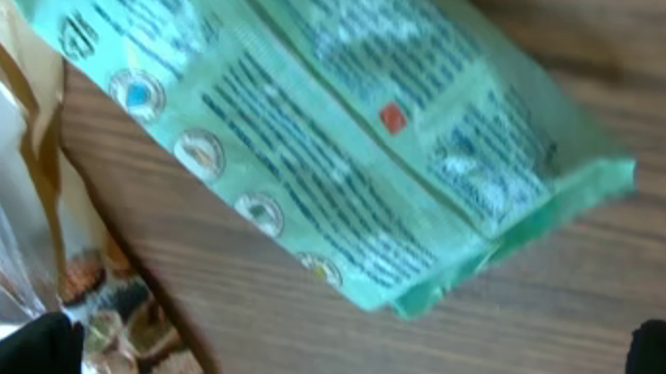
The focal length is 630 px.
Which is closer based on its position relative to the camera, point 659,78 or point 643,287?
point 659,78

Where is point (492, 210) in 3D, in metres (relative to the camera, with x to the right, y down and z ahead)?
(0.032, 0.005, 0.125)

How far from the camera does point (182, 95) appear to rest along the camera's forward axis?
0.452ft

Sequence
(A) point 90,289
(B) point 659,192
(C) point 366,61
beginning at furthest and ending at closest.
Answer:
1. (A) point 90,289
2. (B) point 659,192
3. (C) point 366,61

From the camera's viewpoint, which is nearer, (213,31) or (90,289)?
(213,31)

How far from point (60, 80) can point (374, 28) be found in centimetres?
9.4

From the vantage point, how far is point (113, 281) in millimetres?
189

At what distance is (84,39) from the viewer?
0.444 feet

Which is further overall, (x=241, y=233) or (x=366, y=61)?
(x=241, y=233)

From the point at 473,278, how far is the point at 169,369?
3.89 inches

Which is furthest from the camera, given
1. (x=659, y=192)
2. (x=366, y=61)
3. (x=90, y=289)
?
(x=90, y=289)

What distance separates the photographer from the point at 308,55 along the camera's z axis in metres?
0.12

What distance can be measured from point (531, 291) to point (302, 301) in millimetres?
67

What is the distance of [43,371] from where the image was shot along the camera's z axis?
90 millimetres

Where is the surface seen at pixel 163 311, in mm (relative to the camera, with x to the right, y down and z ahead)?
(-52, 38, 203)

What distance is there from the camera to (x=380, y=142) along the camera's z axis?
0.13 m

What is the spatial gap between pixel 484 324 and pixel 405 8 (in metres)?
0.11

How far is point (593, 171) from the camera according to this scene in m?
0.12

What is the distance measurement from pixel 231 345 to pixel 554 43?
0.14 m

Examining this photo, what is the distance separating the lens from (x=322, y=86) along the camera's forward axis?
0.410ft

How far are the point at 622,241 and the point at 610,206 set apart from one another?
12mm

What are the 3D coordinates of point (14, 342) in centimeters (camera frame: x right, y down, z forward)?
(-4.1, 2.0, 8.7)

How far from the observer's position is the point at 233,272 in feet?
0.64
